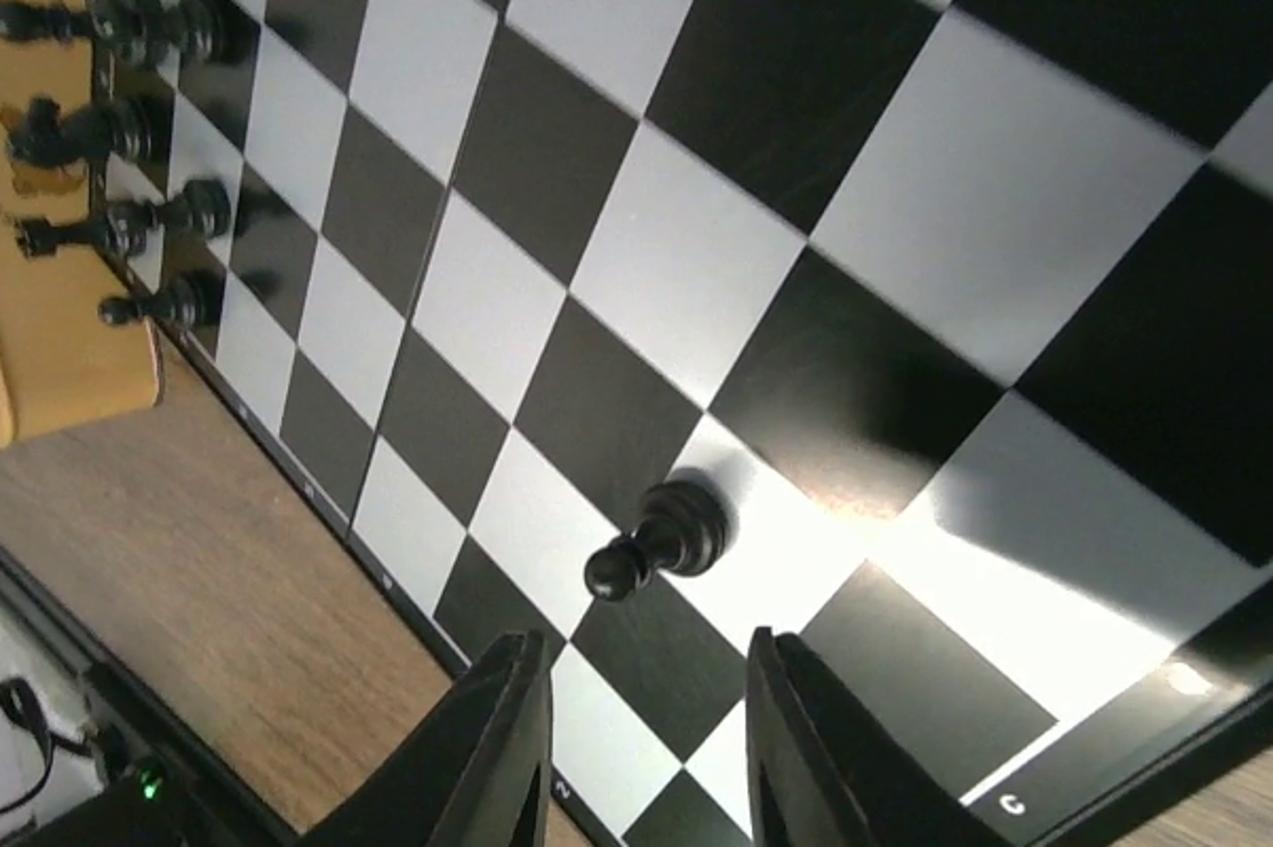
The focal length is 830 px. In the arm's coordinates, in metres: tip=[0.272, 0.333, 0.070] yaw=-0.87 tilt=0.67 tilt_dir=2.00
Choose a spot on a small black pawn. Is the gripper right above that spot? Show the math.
Small black pawn: at (683, 532)
Going straight down, the gripper lands at: (801, 559)
Error right in the image ≈ -0.017 m
Error up in the image ≈ 0.002 m
Image right, in the arm's axes = (cos(yaw), sin(yaw)) = (cos(-0.87), sin(-0.87)) = (0.645, -0.764)
Image up, in the arm's axes = (-sin(yaw), cos(yaw)) = (0.764, 0.645)
Move = error right × image right + error up × image up = -0.017 × (0.645, -0.764) + 0.002 × (0.764, 0.645) = (-0.009, 0.014) m
Target = tip + move = (0.272, 0.333) + (-0.009, 0.014) = (0.263, 0.347) m
Distance to move = √((-0.009)² + 0.014²) = 0.017 m
Lined up (within 0.02 m)? 0.017 < 0.02, so yes
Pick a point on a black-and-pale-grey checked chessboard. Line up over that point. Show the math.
Black-and-pale-grey checked chessboard: at (880, 202)
Going straight down, the gripper lands at: (801, 559)
Error right in the image ≈ 0.008 m
Error up in the image ≈ 0.053 m
Image right, in the arm's axes = (cos(yaw), sin(yaw)) = (cos(-0.87), sin(-0.87)) = (0.645, -0.764)
Image up, in the arm's axes = (-sin(yaw), cos(yaw)) = (0.764, 0.645)
Move = error right × image right + error up × image up = 0.008 × (0.645, -0.764) + 0.053 × (0.764, 0.645) = (0.046, 0.028) m
Target = tip + move = (0.272, 0.333) + (0.046, 0.028) = (0.318, 0.361) m
Distance to move = √(0.046² + 0.028²) = 0.054 m
Lined up before moving (within 0.02 m)? 0.054 ≥ 0.02, so no
